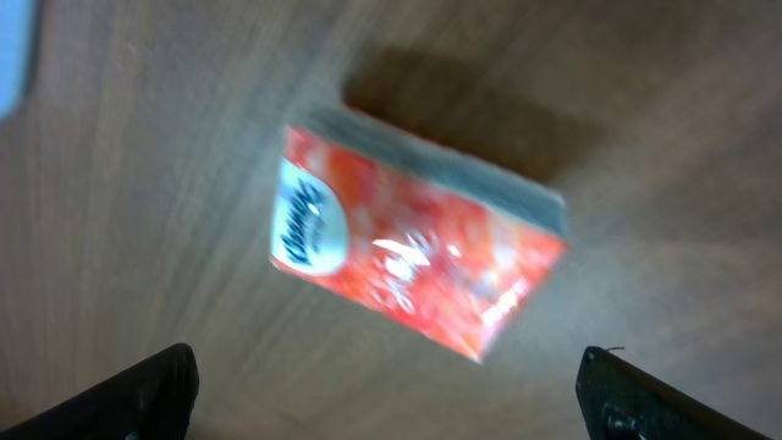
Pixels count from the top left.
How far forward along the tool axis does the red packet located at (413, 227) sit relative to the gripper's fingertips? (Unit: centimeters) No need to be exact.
2 centimeters more.
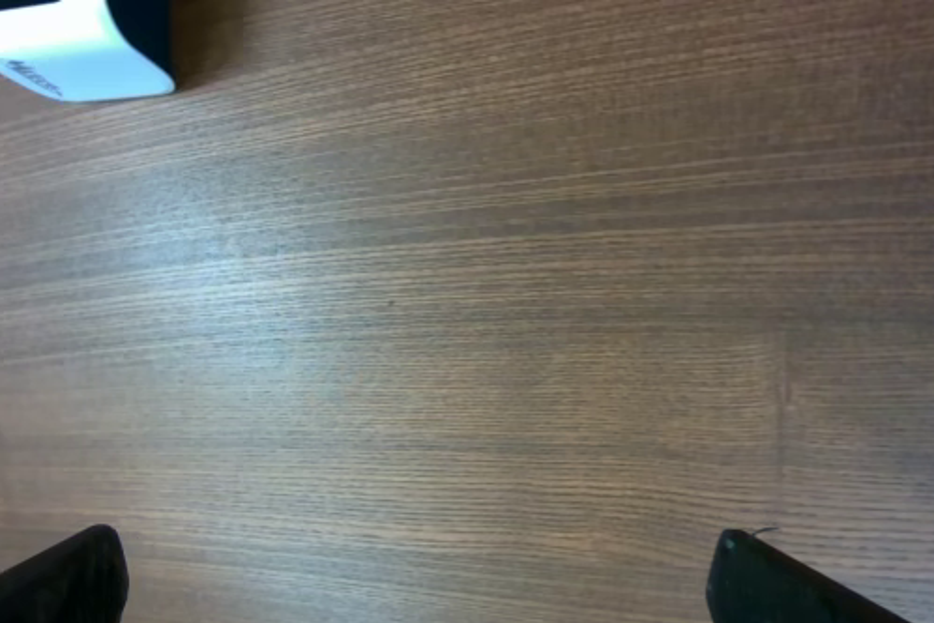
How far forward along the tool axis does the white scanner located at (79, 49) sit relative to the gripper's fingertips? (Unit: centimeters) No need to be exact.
23 centimeters more.
